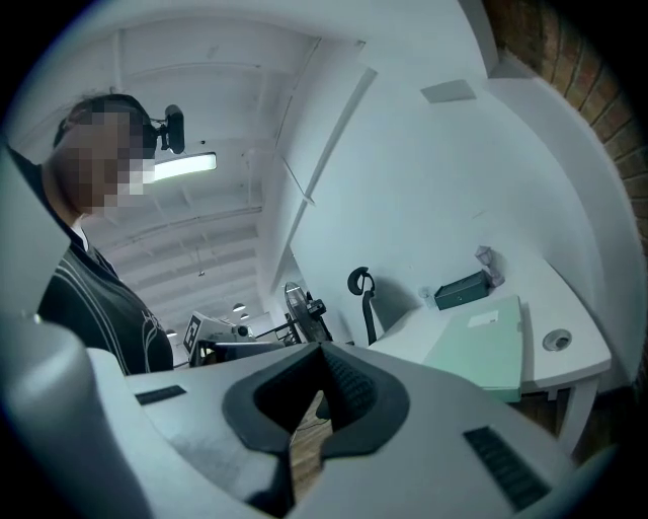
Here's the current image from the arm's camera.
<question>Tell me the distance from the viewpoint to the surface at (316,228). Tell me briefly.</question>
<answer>From the viewpoint of this photo, the surface at (316,228) is 161 cm away.</answer>
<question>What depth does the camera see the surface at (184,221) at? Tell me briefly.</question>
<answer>The distance from the camera to the surface at (184,221) is 228 cm.</answer>
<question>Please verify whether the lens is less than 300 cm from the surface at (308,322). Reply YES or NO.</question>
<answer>YES</answer>
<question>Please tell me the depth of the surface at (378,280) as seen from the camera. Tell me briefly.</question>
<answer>The surface at (378,280) appears at a camera distance of 109 cm.</answer>
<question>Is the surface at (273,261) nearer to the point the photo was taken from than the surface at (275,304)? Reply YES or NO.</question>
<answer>YES</answer>
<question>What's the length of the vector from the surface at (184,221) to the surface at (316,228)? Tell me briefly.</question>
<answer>The real-world distance between the surface at (184,221) and the surface at (316,228) is approximately 271 cm.</answer>
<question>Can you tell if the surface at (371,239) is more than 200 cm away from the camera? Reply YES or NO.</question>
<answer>NO</answer>
